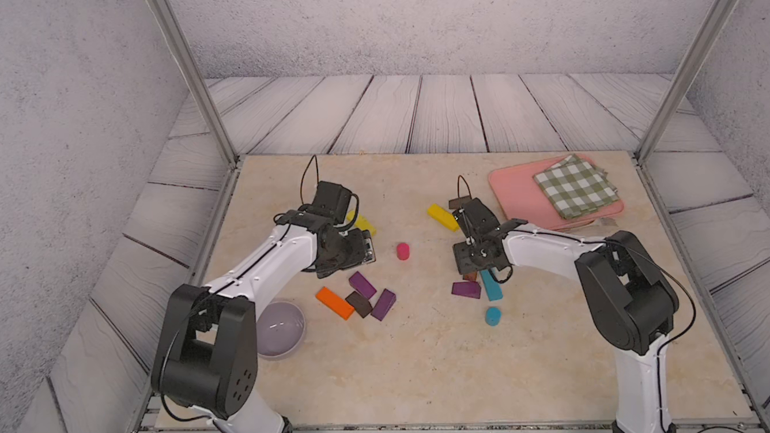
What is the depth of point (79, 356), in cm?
71.2
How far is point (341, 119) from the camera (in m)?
1.180
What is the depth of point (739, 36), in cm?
90.7
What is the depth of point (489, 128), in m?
1.207
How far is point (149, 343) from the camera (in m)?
0.897
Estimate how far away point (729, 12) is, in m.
0.922
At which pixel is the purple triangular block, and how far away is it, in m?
(360, 283), 0.973 m
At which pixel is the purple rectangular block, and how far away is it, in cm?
(385, 302), 93.6 cm
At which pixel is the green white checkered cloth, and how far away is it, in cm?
(577, 188), 113.9 cm
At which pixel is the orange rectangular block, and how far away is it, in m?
(325, 295), 0.960 m
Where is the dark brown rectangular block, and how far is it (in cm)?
(361, 305), 93.2 cm
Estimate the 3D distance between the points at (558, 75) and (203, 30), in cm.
84.8
